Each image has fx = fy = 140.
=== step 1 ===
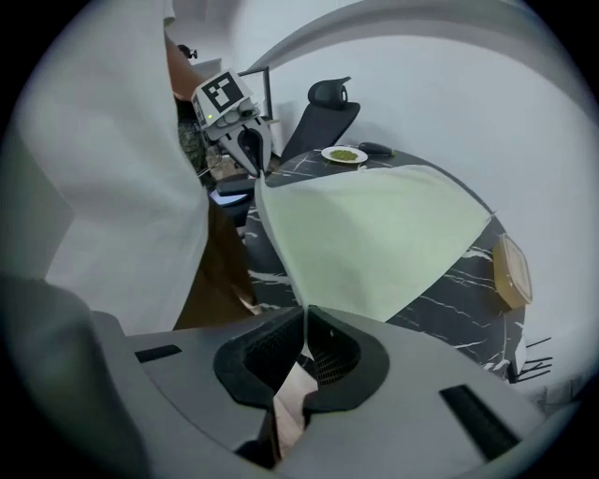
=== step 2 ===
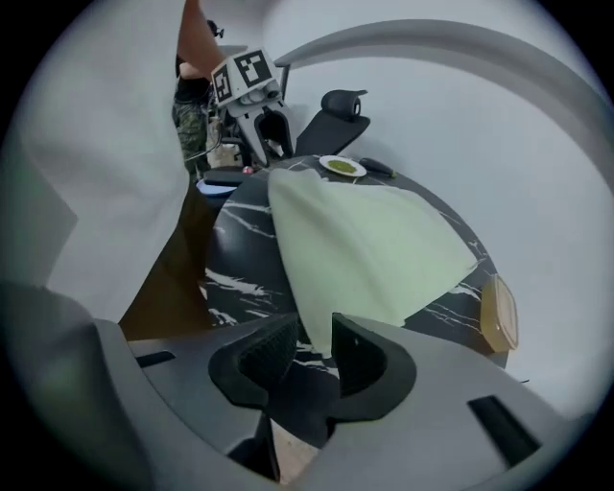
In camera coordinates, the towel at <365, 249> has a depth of 21 centimetres.
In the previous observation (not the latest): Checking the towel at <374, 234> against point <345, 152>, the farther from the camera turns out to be point <345, 152>.
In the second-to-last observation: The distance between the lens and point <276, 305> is 16 centimetres.
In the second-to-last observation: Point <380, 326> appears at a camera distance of 7 centimetres.
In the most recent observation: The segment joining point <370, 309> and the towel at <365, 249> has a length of 9 centimetres.
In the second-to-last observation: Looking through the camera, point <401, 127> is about 56 centimetres away.
